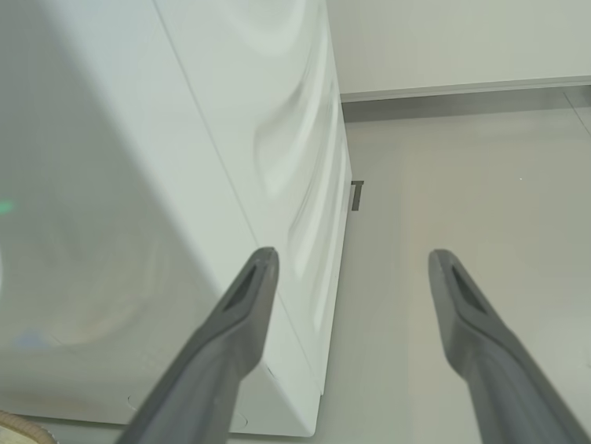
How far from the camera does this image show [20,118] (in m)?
0.15

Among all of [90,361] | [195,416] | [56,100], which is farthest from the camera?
[90,361]

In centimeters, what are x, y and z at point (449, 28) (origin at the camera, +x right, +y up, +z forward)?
(28.6, 36.4, 72.6)

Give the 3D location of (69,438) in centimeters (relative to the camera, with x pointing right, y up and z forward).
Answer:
(-27.1, -25.7, 45.8)

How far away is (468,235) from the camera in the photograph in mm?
584

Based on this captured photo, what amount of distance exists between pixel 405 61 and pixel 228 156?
67.4 centimetres

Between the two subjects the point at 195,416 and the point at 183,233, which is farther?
the point at 183,233

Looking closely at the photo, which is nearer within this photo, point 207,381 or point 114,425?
point 207,381

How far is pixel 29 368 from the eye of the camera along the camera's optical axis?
332 mm

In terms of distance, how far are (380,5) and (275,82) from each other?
0.53 metres

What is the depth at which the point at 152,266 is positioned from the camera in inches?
7.99

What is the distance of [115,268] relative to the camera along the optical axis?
20.9 cm

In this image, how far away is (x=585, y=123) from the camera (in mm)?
747

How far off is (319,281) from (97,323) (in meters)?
0.24

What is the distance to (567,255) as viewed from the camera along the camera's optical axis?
511 millimetres

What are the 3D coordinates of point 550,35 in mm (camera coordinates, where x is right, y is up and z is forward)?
(473, 349, 695)

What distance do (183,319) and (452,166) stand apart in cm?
64.0

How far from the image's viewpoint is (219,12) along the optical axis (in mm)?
225

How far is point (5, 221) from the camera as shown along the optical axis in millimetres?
192

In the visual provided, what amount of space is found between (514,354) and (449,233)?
1.847 feet

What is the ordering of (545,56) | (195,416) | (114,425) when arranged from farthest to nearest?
(545,56), (114,425), (195,416)

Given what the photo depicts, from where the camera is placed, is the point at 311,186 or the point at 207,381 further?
the point at 311,186

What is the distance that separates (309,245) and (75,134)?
0.868ft
